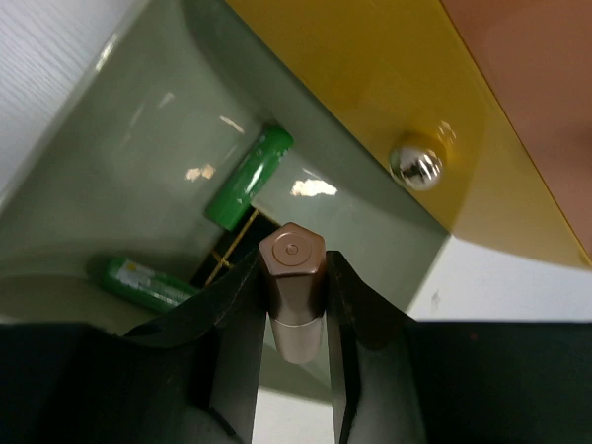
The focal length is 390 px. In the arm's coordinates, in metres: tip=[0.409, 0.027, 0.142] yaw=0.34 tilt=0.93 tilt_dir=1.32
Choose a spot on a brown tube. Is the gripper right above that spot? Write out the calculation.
Brown tube: pixel (294, 320)
Where the gripper would land: (195, 217)
Error right in the picture ≈ -0.013 m, after correcting for the viewing angle (in raw pixels, the point is right of the landing spot)
Error up in the picture ≈ -0.016 m
Picture right, in the arm's axes = (cos(yaw), sin(yaw)) = (cos(0.34), sin(0.34)) = (0.943, 0.333)
Picture up, in the arm's axes = (-sin(yaw), cos(yaw)) = (-0.333, 0.943)
Move = error right × picture right + error up × picture up = -0.013 × (0.943, 0.333) + (-0.016) × (-0.333, 0.943) = (-0.007, -0.019) m
New position = tip + move = (0.409, 0.027) + (-0.007, -0.019) = (0.402, 0.008) m
Distance to move = √((-0.007)² + (-0.019)²) = 0.02025 m
Lined up (within 0.02 m)? 0.02025 ≥ 0.02, so no
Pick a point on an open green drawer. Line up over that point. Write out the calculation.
Open green drawer: pixel (149, 168)
Where the gripper would land: (195, 217)
Error right in the picture ≈ -0.024 m
Error up in the picture ≈ 0.032 m
Picture right, in the arm's axes = (cos(yaw), sin(yaw)) = (cos(0.34), sin(0.34)) = (0.943, 0.333)
Picture up, in the arm's axes = (-sin(yaw), cos(yaw)) = (-0.333, 0.943)
Move = error right × picture right + error up × picture up = -0.024 × (0.943, 0.333) + 0.032 × (-0.333, 0.943) = (-0.033, 0.022) m
New position = tip + move = (0.409, 0.027) + (-0.033, 0.022) = (0.376, 0.049) m
Distance to move = √((-0.033)² + 0.022²) = 0.040 m
Lined up before the move (within 0.02 m)? 0.040 ≥ 0.02, so no
